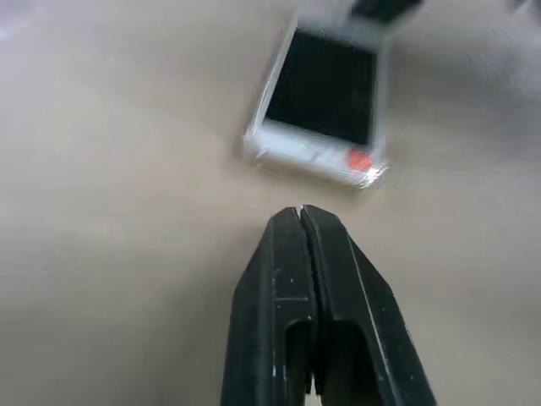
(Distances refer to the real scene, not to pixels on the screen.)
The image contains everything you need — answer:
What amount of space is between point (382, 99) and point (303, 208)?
0.304 ft

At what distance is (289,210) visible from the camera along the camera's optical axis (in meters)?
0.084

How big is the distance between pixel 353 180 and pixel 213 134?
0.055 meters

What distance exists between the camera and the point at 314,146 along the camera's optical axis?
124mm

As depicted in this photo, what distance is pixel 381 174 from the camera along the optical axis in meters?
0.130

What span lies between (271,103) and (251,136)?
1.9 cm

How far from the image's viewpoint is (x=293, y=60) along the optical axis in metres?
0.150

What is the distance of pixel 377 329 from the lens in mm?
56

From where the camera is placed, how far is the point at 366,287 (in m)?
0.062

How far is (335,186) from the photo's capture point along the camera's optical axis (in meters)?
0.124

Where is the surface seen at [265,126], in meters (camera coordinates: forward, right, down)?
(0.125, -0.002, -0.029)

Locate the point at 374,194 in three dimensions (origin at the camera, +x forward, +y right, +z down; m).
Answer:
(0.125, 0.039, -0.004)

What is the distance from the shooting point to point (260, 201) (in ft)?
0.378

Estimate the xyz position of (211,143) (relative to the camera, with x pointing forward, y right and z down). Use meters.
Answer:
(0.124, -0.022, -0.023)

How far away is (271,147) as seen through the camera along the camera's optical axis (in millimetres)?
120

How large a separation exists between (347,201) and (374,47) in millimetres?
94

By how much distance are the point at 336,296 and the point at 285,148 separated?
0.072 m

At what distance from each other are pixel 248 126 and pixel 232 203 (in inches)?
1.38

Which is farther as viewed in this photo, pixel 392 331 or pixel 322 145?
pixel 322 145

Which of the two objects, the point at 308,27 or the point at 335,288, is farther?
the point at 308,27

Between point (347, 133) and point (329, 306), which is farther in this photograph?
point (347, 133)
